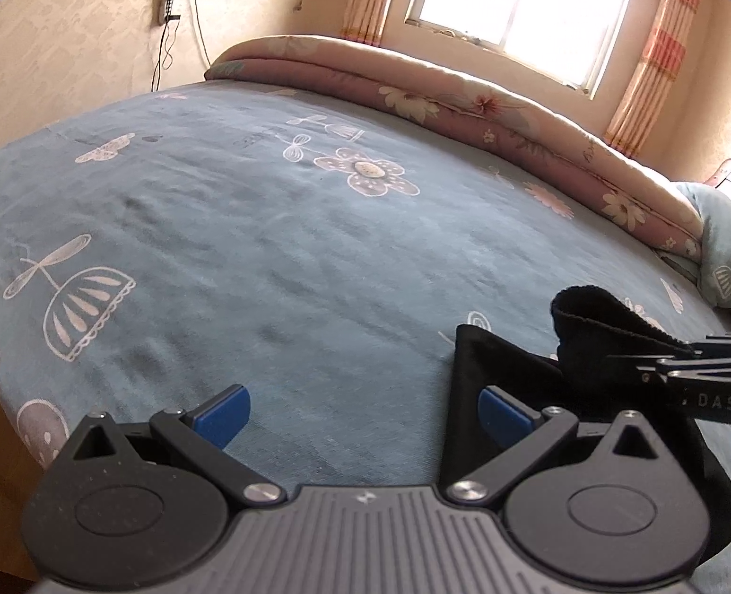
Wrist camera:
1. Estimate how far the spot at [514, 248] lies from the spot at [552, 38] in the physical scene.
(A) 230.0 cm
(B) 114.1 cm
A
2. Is distance camera to the spot at [598, 272] smaller than 20 cm?
(A) No
(B) Yes
A
3. Compute the depth of the spot at [281, 322] in camera coordinates.
(A) 17.8 cm
(B) 27.0 cm
B
4. What distance separates the spot at [201, 244] from the camera?
(A) 45.3 cm
(B) 31.2 cm
(C) 14.8 cm
(D) 21.5 cm
B
5. Say the depth of the spot at [552, 38].
(A) 262.9 cm
(B) 164.2 cm
B
6. Say whether the spot at [221, 248] is located less than 10 cm from the camera that shot this.
(A) No
(B) Yes
A
